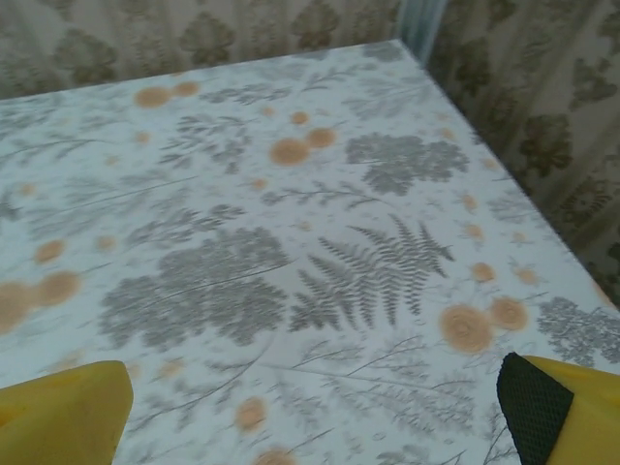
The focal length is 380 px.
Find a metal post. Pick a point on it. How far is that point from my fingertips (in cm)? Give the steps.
Where the fingertips would meet: at (317, 376), depth ~ 9.3 cm
Metal post: at (420, 19), depth ~ 51.2 cm
Ahead = object depth - fingertip depth = 51.2 - 9.3 = 41.9 cm
Right of the fingertips ~ 14.6 cm
Down from the fingertips ~ -32.5 cm
Distance = sqrt(ahead**2 + right**2 + down**2) = sqrt(41.9**2 + 14.6**2 + (-32.5)**2) = 55.0 cm
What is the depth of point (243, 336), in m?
0.288
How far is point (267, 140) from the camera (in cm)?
40.7
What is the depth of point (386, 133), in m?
0.422
